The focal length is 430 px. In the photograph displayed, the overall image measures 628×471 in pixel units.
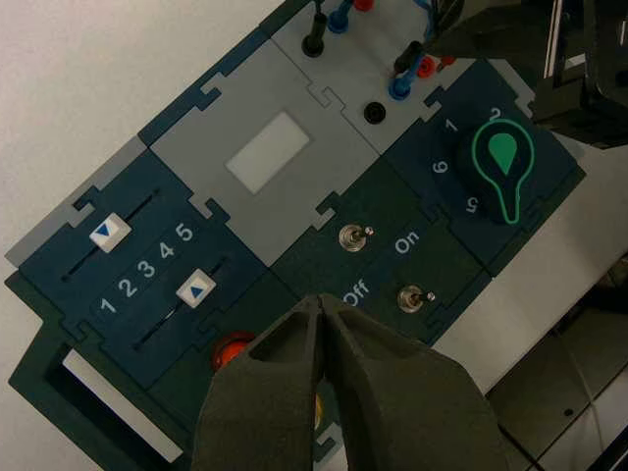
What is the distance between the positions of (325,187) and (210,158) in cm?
7.1

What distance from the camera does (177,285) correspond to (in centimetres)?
24.3

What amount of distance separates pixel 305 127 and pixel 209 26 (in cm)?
14.8

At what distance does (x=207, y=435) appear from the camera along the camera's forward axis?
0.224ft

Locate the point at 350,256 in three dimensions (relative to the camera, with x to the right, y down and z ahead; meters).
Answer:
(0.022, 0.013, 0.264)

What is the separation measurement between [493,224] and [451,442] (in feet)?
0.772

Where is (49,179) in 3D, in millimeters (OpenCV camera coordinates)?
(-200, -43, 310)

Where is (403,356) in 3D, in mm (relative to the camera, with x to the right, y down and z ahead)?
(19, 26, 91)

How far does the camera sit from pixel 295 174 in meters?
0.259

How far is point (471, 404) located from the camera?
7.3 centimetres

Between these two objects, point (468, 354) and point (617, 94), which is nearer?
point (617, 94)

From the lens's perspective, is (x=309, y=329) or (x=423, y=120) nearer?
(x=309, y=329)

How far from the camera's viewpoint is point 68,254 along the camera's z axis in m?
0.231

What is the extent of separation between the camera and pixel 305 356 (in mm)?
92

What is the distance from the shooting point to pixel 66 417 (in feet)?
0.750

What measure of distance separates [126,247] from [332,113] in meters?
0.147

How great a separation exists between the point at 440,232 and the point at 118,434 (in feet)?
0.760

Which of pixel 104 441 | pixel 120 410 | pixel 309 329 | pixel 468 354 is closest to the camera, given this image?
pixel 309 329

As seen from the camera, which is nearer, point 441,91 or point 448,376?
point 448,376

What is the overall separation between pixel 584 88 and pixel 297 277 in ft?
0.560

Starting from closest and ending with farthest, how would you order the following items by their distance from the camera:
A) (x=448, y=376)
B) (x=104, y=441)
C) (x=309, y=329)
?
(x=448, y=376)
(x=309, y=329)
(x=104, y=441)

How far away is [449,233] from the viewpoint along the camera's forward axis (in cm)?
27.8

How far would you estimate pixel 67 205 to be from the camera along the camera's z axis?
232 mm
